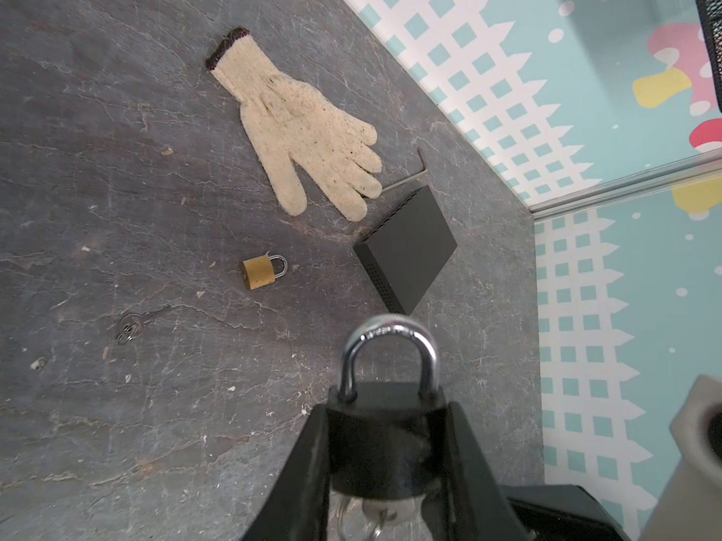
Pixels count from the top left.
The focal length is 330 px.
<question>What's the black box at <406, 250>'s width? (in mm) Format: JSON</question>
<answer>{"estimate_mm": 104}</answer>
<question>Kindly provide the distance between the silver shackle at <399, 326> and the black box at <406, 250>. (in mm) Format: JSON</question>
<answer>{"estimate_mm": 333}</answer>
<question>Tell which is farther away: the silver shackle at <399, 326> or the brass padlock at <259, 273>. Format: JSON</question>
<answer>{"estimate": "brass padlock"}</answer>
